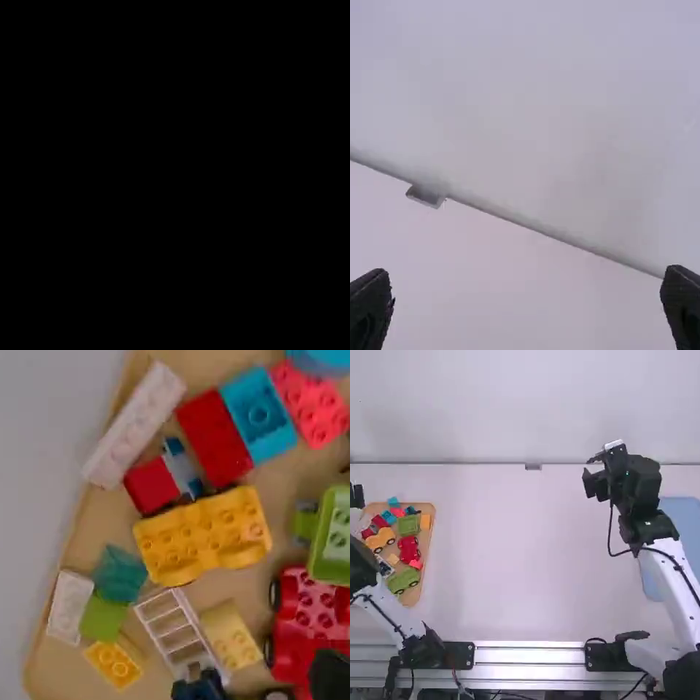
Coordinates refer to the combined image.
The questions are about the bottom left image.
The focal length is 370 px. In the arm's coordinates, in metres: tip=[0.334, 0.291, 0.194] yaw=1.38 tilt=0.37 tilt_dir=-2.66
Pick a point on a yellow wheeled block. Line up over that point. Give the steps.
Yellow wheeled block: at (204, 536)
Spot straight below the gripper: (192, 540)
Gap right in the picture ≈ 0.008 m
Gap up in the picture ≈ 0.004 m
Picture right, in the arm's axes = (cos(yaw), sin(yaw)) = (cos(1.38), sin(1.38)) = (0.190, 0.982)
Picture up, in the arm's axes = (-sin(yaw), cos(yaw)) = (-0.982, 0.190)
Move = gap right × picture right + gap up × picture up = 0.008 × (0.190, 0.982) + 0.004 × (-0.982, 0.190) = (-0.002, 0.009) m
Goal = tip + move = (0.334, 0.291) + (-0.002, 0.009) = (0.332, 0.300) m
Length of the move = √((-0.002)² + 0.009²) = 0.009 m
Lined up before moving (within 0.02 m)? 0.009 < 0.02, so yes
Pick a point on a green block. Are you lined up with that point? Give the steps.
Green block: at (103, 619)
Spot straight below the gripper: (192, 540)
Gap right in the picture ≈ -0.073 m
Gap up in the picture ≈ -0.071 m
Picture right, in the arm's axes = (cos(yaw), sin(yaw)) = (cos(1.38), sin(1.38)) = (0.190, 0.982)
Picture up, in the arm's axes = (-sin(yaw), cos(yaw)) = (-0.982, 0.190)
Move = gap right × picture right + gap up × picture up = -0.073 × (0.190, 0.982) + (-0.071) × (-0.982, 0.190) = (0.056, -0.085) m
Goal = tip + move = (0.334, 0.291) + (0.056, -0.085) = (0.390, 0.206) m
Length of the move = √(0.056² + (-0.085)²) = 0.102 m
Lined up (within 0.02 m)? 0.102 ≥ 0.02, so no
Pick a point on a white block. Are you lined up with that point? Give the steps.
White block: at (135, 423)
Spot straight below the gripper: (192, 540)
Gap right in the picture ≈ -0.044 m
Gap up in the picture ≈ 0.086 m
Picture right, in the arm's axes = (cos(yaw), sin(yaw)) = (cos(1.38), sin(1.38)) = (0.190, 0.982)
Picture up, in the arm's axes = (-sin(yaw), cos(yaw)) = (-0.982, 0.190)
Move = gap right × picture right + gap up × picture up = -0.044 × (0.190, 0.982) + 0.086 × (-0.982, 0.190) = (-0.093, -0.027) m
Goal = tip + move = (0.334, 0.291) + (-0.093, -0.027) = (0.241, 0.264) m
Length of the move = √((-0.093)² + (-0.027)²) = 0.097 m
Lined up (within 0.02 m)? 0.097 ≥ 0.02, so no
